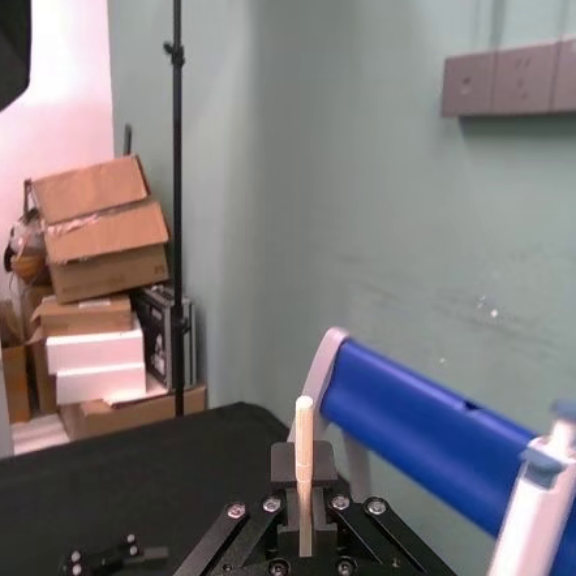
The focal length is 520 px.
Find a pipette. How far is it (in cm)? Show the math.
Location: (540, 497)
Endpoints: (515, 482), (572, 505)
Size in the image = sqrt((572 - 515)**2 + (505 - 482)**2) = 61 px
Actual size ~ 3.1 cm
Depth = focal length * actual size / size in the image = 520 * 3.1 / 61 = 26.4 cm
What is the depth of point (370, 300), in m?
1.014
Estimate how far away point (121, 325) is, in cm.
172.1
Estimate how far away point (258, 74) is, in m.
1.292
